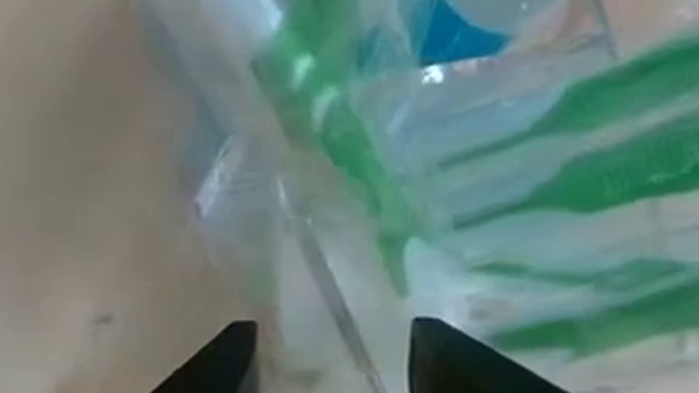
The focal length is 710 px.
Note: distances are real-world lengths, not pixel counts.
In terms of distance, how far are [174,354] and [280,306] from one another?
0.03m

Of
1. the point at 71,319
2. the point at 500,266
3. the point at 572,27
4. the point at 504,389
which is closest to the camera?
the point at 504,389

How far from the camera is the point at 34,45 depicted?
0.580 feet

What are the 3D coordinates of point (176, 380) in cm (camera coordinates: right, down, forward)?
(-2.0, 2.2, 8.2)

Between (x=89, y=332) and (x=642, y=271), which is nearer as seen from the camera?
(x=89, y=332)

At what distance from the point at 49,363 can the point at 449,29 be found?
0.12 meters

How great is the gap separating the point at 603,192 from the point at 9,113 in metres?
0.15

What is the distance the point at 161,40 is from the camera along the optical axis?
0.618 feet

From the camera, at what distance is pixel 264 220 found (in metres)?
0.18

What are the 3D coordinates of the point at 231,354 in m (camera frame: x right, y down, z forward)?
(-0.015, 0.020, 0.091)

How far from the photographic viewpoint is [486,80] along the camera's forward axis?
0.20m

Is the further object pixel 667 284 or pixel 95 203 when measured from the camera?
pixel 667 284

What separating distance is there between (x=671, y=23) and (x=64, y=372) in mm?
215

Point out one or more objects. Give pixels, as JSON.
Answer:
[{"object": "clear upright wall", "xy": [330, 341]}]

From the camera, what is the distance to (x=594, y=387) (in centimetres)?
20.2

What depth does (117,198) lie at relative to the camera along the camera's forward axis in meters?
0.17

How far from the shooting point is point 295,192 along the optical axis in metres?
0.17

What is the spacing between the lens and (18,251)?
0.16 m
